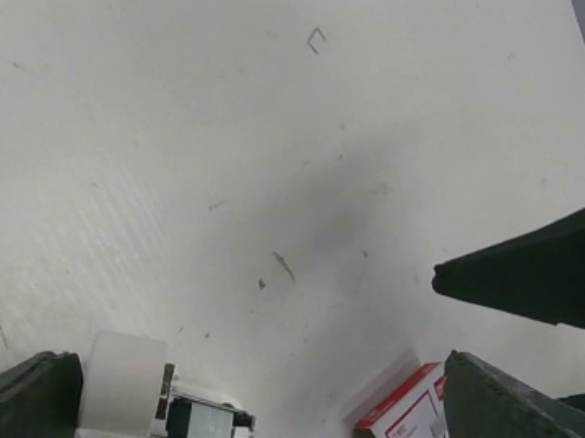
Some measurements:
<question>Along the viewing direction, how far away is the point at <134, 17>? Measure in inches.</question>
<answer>9 in</answer>
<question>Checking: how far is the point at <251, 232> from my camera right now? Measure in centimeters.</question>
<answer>26 cm</answer>
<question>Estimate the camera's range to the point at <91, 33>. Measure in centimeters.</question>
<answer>22 cm</answer>
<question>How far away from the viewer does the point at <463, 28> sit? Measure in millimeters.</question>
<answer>439 mm</answer>
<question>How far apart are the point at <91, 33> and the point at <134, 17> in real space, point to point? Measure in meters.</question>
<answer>0.02 m</answer>
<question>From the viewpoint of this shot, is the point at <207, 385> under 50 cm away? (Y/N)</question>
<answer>Y</answer>
